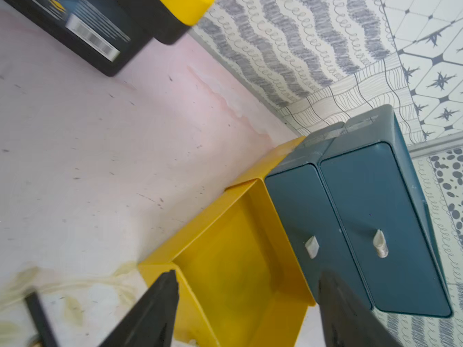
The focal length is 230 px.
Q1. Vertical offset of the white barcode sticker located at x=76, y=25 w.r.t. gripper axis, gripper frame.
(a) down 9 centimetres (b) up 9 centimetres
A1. (b)

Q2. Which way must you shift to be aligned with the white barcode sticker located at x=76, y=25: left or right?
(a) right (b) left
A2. (b)

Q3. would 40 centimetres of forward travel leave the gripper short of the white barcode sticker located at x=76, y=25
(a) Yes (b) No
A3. (b)

